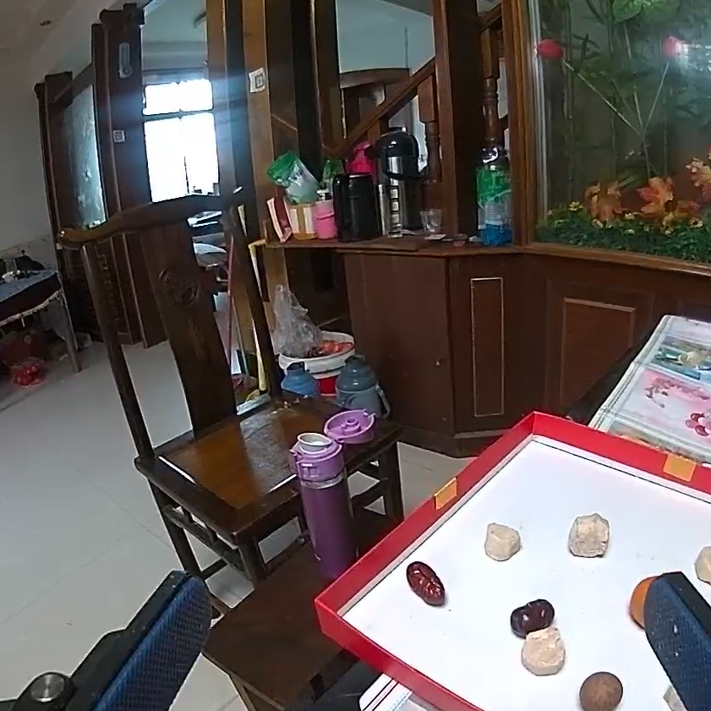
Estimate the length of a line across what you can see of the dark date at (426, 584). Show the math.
Real size ≈ 3.1 cm
Edge pixels: (410, 564), (442, 604)
Apparent size = sqrt((442 - 410)^2 + (604 - 564)^2) = 51 px
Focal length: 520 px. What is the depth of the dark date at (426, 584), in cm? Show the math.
Distance from the camera = focal length * real size / apparent size = 520 * 3.1 / 51 = 31.6 cm
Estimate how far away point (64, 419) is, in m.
2.351
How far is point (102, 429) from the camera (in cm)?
222.0
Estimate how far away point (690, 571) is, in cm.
31.0
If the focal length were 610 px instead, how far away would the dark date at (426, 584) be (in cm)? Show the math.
Distance from the camera = focal length * real size / apparent size = 610 * 3.1 / 51 = 37.1 cm
